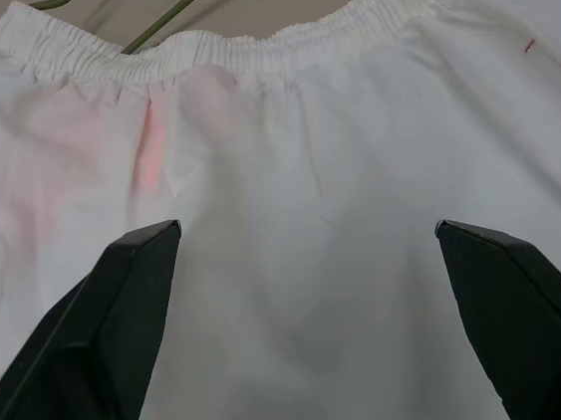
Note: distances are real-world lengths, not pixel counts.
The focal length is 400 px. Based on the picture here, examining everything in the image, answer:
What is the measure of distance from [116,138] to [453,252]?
0.411 ft

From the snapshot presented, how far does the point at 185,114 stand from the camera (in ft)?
0.51

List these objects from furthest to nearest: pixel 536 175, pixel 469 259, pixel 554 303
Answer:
pixel 536 175 > pixel 469 259 > pixel 554 303

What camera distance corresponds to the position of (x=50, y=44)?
172mm

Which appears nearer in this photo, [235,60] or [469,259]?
[469,259]

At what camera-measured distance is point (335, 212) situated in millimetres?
144

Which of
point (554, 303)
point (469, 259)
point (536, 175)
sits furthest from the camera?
point (536, 175)

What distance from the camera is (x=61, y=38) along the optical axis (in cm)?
17.2

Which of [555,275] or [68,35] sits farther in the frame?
[68,35]

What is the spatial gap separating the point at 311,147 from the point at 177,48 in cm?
7.7

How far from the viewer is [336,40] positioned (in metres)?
0.17

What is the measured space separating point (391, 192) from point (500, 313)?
0.07 m

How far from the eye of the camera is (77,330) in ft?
0.20

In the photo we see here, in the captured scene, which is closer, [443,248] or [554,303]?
[554,303]

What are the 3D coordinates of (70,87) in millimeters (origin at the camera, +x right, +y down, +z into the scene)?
(-89, -53, 165)

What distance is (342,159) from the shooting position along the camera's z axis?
0.15 meters

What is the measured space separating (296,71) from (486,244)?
0.382 feet

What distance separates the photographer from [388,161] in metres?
0.15

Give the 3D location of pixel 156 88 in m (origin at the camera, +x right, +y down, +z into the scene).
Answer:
(-0.053, -0.052, 0.167)

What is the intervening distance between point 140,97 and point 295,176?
0.07 m

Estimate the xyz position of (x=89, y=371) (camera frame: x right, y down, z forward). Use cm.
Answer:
(-3.0, 2.5, 6.0)

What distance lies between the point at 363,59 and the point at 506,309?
12.4 cm

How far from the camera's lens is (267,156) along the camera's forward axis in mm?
154
